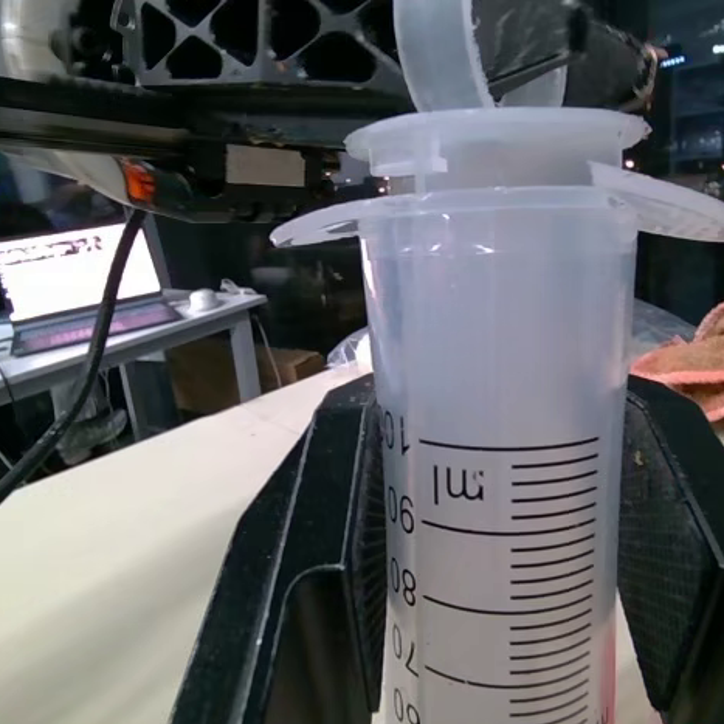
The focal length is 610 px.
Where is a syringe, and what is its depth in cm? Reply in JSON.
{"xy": [490, 450], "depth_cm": 6.9}
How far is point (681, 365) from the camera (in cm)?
54.5
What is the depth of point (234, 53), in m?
0.088
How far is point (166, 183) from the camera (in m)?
0.114
